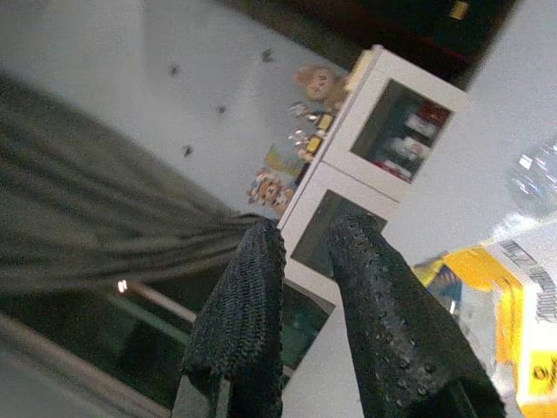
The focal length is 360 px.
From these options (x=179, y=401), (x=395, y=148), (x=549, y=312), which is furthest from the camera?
(x=395, y=148)

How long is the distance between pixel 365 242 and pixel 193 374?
4.4 centimetres

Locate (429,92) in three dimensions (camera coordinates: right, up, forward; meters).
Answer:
(0.414, 0.318, 0.965)

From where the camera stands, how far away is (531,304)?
0.206 metres

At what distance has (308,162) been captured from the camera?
1.257 metres

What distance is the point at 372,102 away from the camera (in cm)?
98.3

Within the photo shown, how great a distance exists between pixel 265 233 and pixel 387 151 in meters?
0.995

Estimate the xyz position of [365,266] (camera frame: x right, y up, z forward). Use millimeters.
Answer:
(18, -12, 74)

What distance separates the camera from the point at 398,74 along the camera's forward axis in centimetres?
96.7

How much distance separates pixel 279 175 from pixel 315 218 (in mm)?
329

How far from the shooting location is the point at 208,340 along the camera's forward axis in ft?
0.209

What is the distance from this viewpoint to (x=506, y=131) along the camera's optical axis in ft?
1.277

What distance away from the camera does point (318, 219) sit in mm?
1029

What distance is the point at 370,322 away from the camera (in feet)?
0.219

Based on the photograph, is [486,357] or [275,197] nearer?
[486,357]

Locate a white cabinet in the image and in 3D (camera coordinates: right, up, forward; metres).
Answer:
(365, 165), at (0.245, 0.122, 1.003)

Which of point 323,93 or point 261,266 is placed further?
point 323,93
